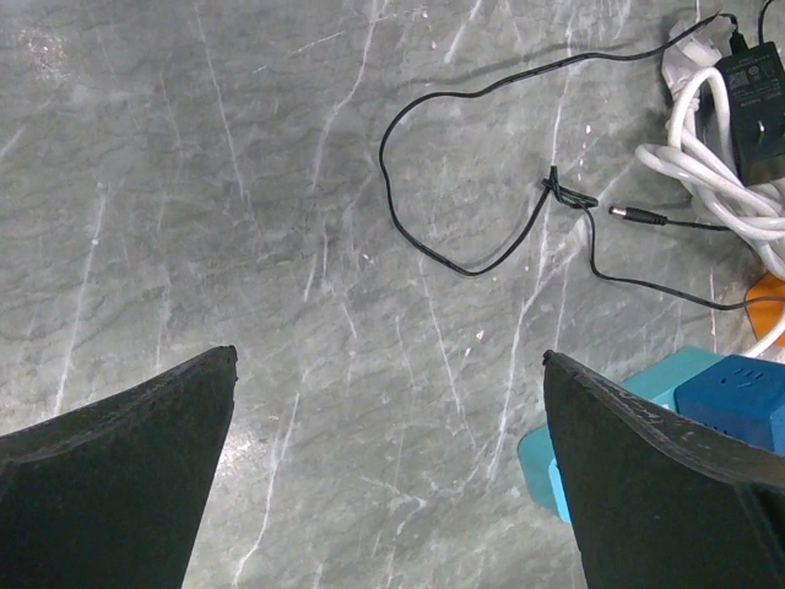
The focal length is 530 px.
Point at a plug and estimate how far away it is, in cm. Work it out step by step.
Pixel: (767, 128)
Endpoints: (751, 48), (777, 178)
Span in the image = √((777 - 751)² + (178 - 48)²) = 133 px
Physical span ≈ 8.1 cm
Distance from the camera = focal length · physical span / span in the image = 530 · 8.1 / 133 = 32.3 cm
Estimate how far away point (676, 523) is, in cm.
7.5
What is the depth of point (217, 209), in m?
0.254
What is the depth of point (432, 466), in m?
0.312
